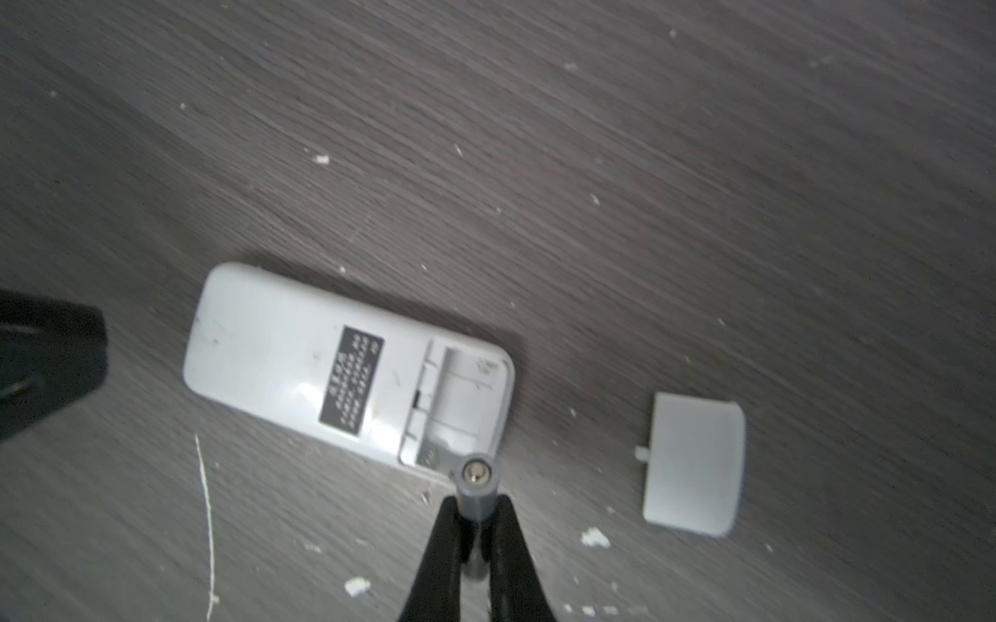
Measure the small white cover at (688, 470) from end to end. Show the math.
Real size ≈ 4.9 cm
Endpoints: (680, 529), (698, 398)
Size in pixels = sqrt((698 - 680)^2 + (529 - 398)^2) = 132 px
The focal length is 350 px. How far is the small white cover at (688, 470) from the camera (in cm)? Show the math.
Depth = focal length * real size / size in pixels = 350 * 4.9 / 132 = 13.0 cm
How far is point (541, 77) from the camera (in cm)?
14.8
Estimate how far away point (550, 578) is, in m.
0.15
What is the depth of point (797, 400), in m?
0.14
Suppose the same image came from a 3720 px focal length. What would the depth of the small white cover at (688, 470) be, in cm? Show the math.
Depth = focal length * real size / size in pixels = 3720 * 4.9 / 132 = 138.1 cm
